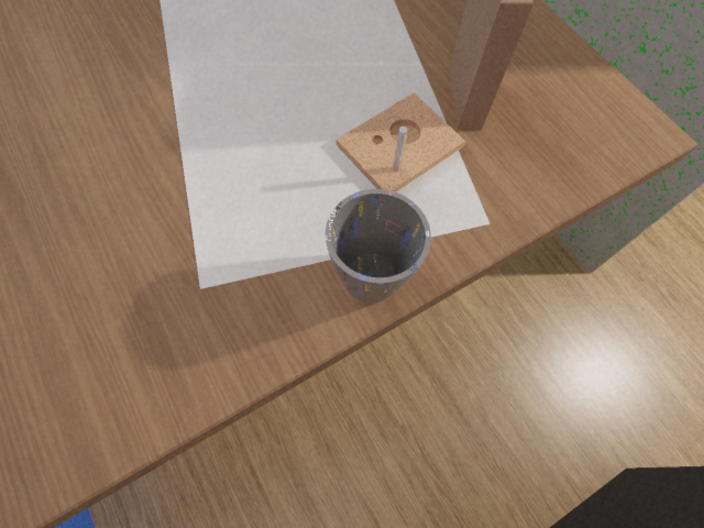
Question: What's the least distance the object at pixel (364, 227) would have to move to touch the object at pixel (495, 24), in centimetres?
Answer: About 15.2 centimeters

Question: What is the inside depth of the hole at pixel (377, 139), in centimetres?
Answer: About 0.5 centimeters

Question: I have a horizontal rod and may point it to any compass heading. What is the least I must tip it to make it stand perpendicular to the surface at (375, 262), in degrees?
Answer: About 90 degrees

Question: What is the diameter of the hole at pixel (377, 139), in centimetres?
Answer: About 1.1 centimeters

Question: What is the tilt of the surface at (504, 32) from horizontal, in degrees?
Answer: About 90 degrees

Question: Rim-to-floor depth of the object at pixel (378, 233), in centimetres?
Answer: About 7.8 centimeters

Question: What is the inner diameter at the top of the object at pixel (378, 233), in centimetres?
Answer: About 6.9 centimeters

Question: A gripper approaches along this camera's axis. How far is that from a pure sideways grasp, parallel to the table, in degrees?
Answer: About 66 degrees

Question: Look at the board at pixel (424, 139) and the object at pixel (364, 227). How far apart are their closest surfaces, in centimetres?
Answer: About 5.5 centimeters

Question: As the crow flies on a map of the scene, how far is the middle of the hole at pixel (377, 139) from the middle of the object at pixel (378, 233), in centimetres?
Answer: About 14.5 centimeters

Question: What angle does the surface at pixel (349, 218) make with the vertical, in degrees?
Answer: About 8 degrees

